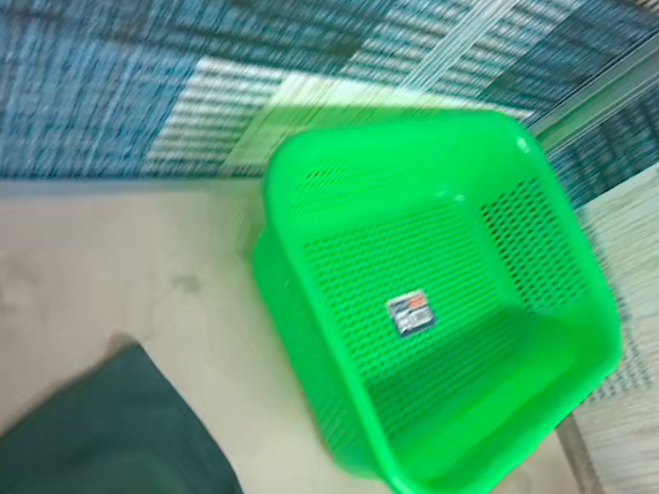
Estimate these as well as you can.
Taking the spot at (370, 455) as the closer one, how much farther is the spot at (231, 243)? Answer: The spot at (231, 243) is 0.119 m farther back.
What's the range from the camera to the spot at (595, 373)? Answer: Depth: 0.517 m.
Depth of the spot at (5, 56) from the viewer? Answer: Somewhere near 0.335 m.
